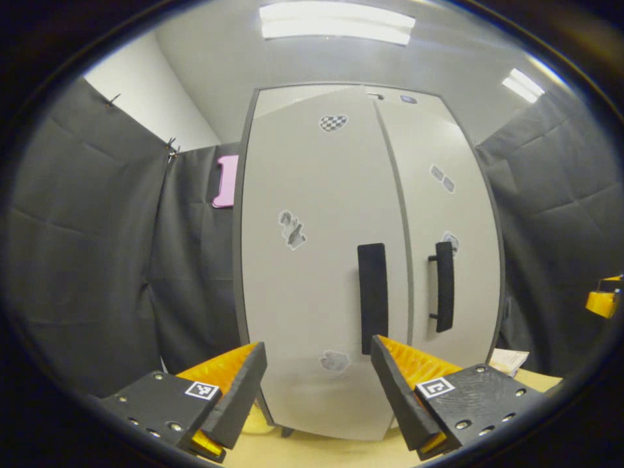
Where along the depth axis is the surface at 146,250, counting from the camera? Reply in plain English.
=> Somewhere near 79 cm.
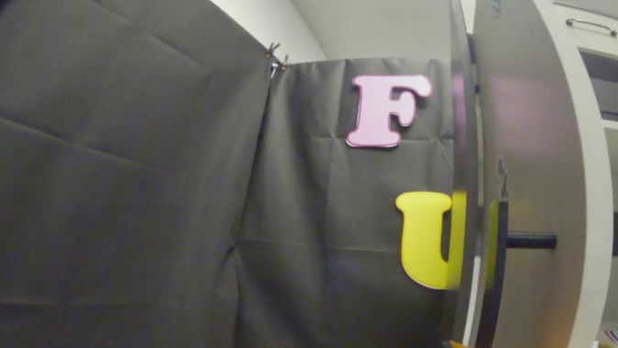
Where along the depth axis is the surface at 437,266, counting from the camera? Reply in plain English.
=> Somewhere near 78 cm.
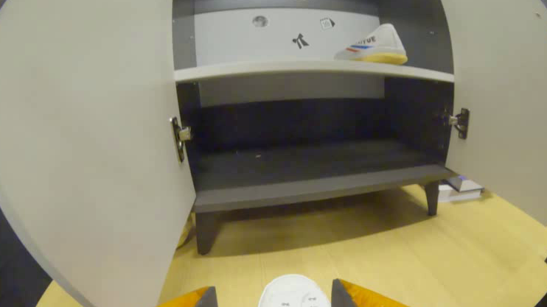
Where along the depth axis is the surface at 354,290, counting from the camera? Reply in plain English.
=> Somewhere near 11 cm.
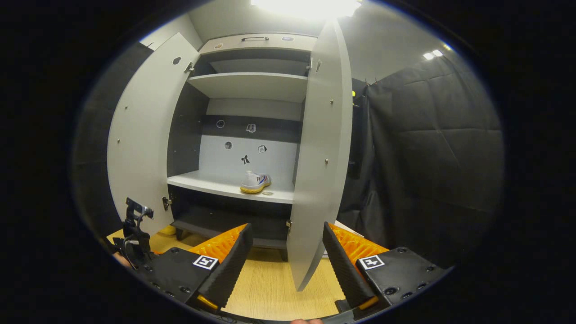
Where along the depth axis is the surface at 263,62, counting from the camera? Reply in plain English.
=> Somewhere near 48 cm.
